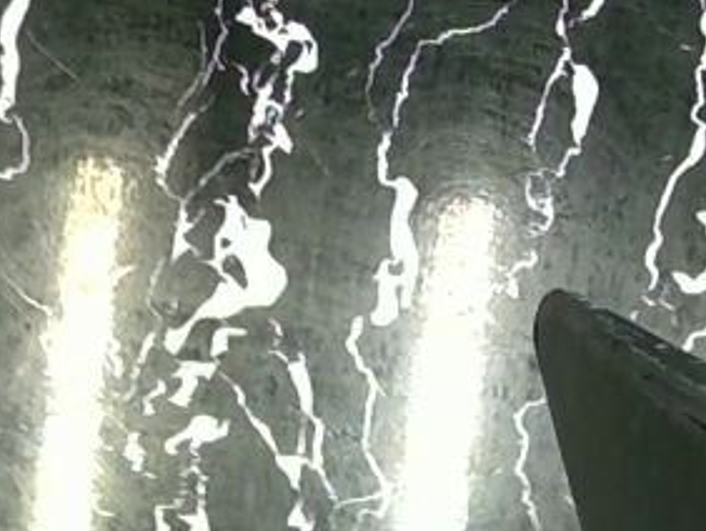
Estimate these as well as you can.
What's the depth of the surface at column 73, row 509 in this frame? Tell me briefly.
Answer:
Roughly 35.5 cm from the viewpoint.
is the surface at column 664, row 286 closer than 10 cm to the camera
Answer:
Nope.
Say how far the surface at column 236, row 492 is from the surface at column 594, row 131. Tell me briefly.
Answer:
Roughly 18.1 cm.
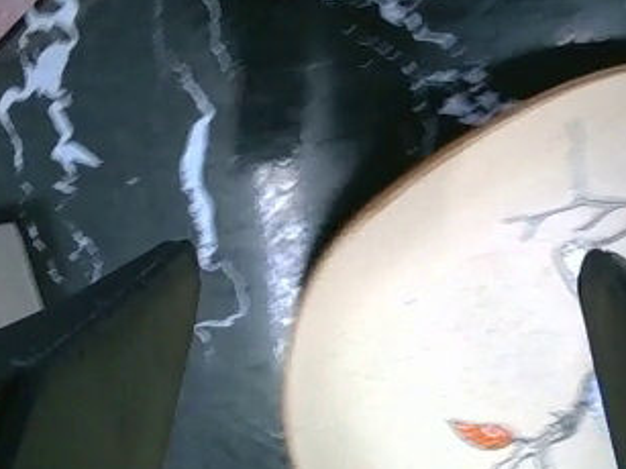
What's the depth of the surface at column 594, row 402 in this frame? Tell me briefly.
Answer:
Roughly 25.5 cm from the viewpoint.
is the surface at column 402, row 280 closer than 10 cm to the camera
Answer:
Nope.
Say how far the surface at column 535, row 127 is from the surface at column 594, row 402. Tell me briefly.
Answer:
Roughly 10.1 cm.
